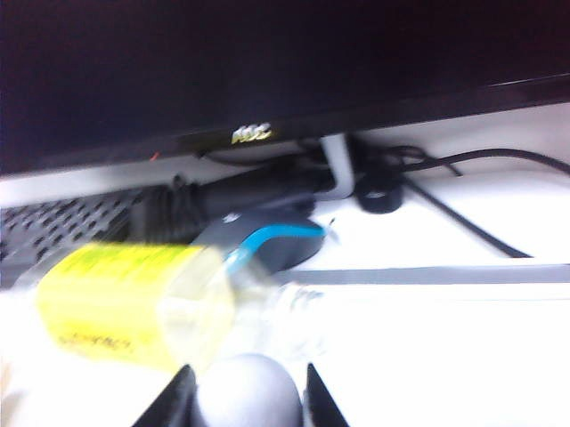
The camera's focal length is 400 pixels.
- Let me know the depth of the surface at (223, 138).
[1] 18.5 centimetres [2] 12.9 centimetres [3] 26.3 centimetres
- 3
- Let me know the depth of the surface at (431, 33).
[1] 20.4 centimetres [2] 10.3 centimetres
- 1
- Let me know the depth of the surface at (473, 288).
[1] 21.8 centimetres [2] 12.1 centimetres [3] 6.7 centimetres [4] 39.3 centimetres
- 1
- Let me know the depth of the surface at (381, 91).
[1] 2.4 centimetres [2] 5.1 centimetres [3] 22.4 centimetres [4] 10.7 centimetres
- 3
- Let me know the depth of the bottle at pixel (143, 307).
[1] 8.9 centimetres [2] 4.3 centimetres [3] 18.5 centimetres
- 3
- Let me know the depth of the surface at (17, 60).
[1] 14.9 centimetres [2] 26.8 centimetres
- 2
